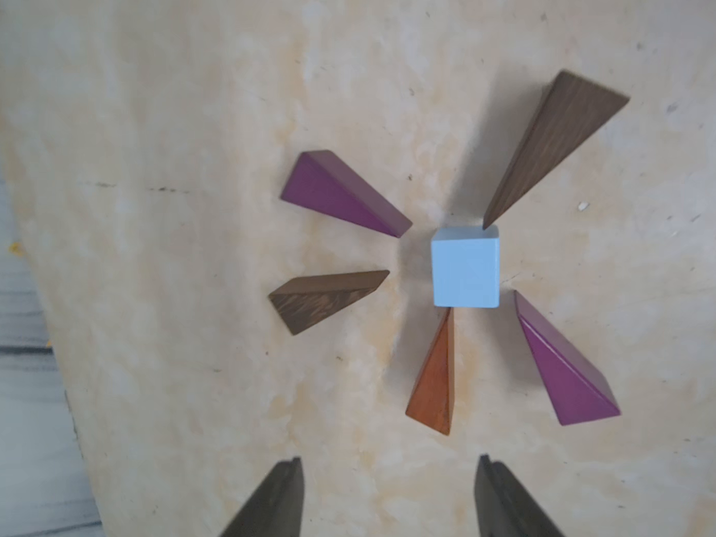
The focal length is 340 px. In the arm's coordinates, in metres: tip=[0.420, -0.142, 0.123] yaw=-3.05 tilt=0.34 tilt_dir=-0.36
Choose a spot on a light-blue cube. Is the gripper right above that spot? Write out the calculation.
Light-blue cube: at (466, 267)
Going straight down, the gripper lands at: (434, 324)
Gap right in the picture ≈ 0.015 m
Gap up in the picture ≈ 0.034 m
Picture right, in the arm's axes = (cos(yaw), sin(yaw)) = (cos(-3.05), sin(-3.05)) = (-0.996, -0.091)
Picture up, in the arm's axes = (-sin(yaw), cos(yaw)) = (0.091, -0.996)
Move = gap right · picture right + gap up · picture up = 0.015 · (-0.996, -0.091) + 0.034 · (0.091, -0.996) = (-0.012, -0.035) m
Target = tip + move = (0.420, -0.142) + (-0.012, -0.035) = (0.408, -0.177) m
Distance to move = √((-0.012)² + (-0.035)²) = 0.037 m
Lined up (within 0.02 m)? 0.037 ≥ 0.02, so no
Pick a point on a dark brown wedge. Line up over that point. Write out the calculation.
Dark brown wedge: at (552, 142)
Going straight down, the gripper lands at: (434, 324)
Gap right in the picture ≈ 0.042 m
Gap up in the picture ≈ 0.082 m
Picture right, in the arm's axes = (cos(yaw), sin(yaw)) = (cos(-3.05), sin(-3.05)) = (-0.996, -0.091)
Picture up, in the arm's axes = (-sin(yaw), cos(yaw)) = (0.091, -0.996)
Move = gap right · picture right + gap up · picture up = 0.042 · (-0.996, -0.091) + 0.082 · (0.091, -0.996) = (-0.034, -0.085) m
Target = tip + move = (0.420, -0.142) + (-0.034, -0.085) = (0.386, -0.227) m
Distance to move = √((-0.034)² + (-0.085)²) = 0.092 m
Lined up before the move (within 0.02 m)? 0.092 ≥ 0.02, so no
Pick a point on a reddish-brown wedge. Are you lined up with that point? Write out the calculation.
Reddish-brown wedge: at (435, 377)
Going straight down, the gripper lands at: (434, 324)
Gap right in the picture ≈ 0.004 m
Gap up in the picture ≈ -0.024 m
Picture right, in the arm's axes = (cos(yaw), sin(yaw)) = (cos(-3.05), sin(-3.05)) = (-0.996, -0.091)
Picture up, in the arm's axes = (-sin(yaw), cos(yaw)) = (0.091, -0.996)
Move = gap right · picture right + gap up · picture up = 0.004 · (-0.996, -0.091) + (-0.024) · (0.091, -0.996) = (-0.006, 0.024) m
Target = tip + move = (0.420, -0.142) + (-0.006, 0.024) = (0.414, -0.118) m
Distance to move = √((-0.006)² + 0.024²) = 0.025 m
Lined up (within 0.02 m)? 0.025 ≥ 0.02, so no
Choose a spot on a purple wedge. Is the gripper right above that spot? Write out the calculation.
Purple wedge: at (569, 367)
Going straight down, the gripper lands at: (434, 324)
Gap right in the picture ≈ 0.062 m
Gap up in the picture ≈ -0.007 m
Picture right, in the arm's axes = (cos(yaw), sin(yaw)) = (cos(-3.05), sin(-3.05)) = (-0.996, -0.091)
Picture up, in the arm's axes = (-sin(yaw), cos(yaw)) = (0.091, -0.996)
Move = gap right · picture right + gap up · picture up = 0.062 · (-0.996, -0.091) + (-0.007) · (0.091, -0.996) = (-0.062, 0.001) m
Target = tip + move = (0.420, -0.142) + (-0.062, 0.001) = (0.358, -0.141) m
Distance to move = √((-0.062)² + 0.001²) = 0.062 m
Lined up (within 0.02 m)? 0.062 ≥ 0.02, so no
